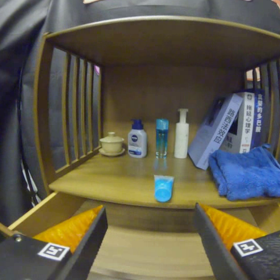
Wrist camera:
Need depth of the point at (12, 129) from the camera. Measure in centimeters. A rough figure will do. 58 centimetres
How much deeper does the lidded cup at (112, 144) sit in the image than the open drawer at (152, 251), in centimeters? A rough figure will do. 28 centimetres
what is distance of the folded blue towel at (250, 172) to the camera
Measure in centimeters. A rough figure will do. 28 centimetres
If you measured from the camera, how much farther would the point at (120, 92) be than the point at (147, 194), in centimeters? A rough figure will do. 29 centimetres
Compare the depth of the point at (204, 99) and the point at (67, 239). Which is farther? the point at (204, 99)
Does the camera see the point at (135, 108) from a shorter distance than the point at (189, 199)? no
